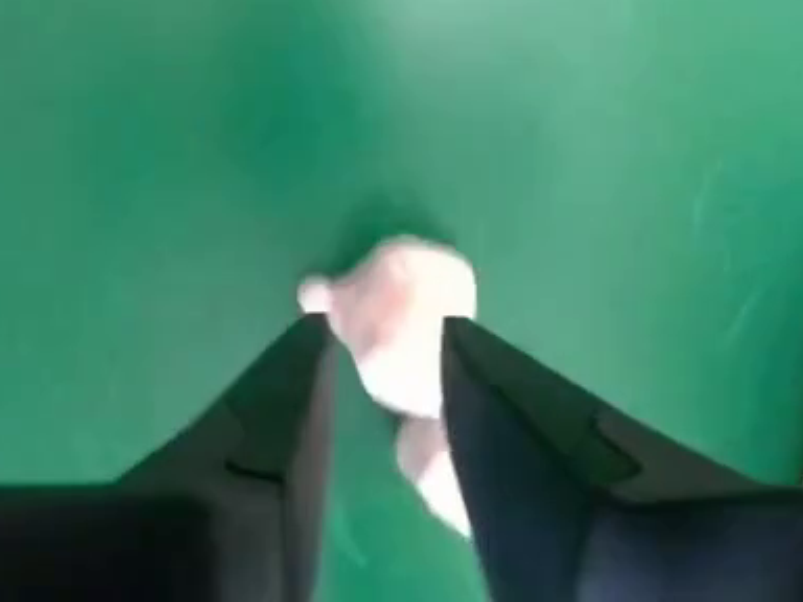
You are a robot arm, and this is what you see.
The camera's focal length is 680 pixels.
Operator: How far apart are the jaw tips and the small white garlic bulb located at [394, 304] in centimetres? A rough figure will do. Leave out the unit.
Robot: 3
